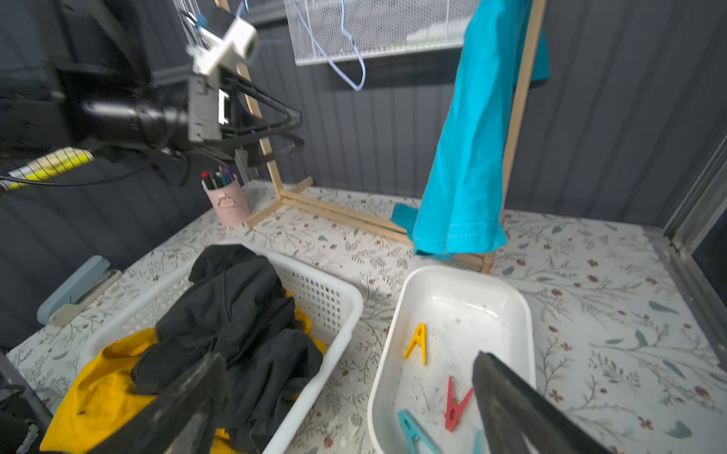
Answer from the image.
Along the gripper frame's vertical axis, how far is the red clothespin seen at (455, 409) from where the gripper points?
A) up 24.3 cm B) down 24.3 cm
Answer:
B
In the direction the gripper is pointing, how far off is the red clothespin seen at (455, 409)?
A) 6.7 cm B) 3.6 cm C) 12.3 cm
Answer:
C
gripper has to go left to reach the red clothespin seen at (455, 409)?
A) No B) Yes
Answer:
A
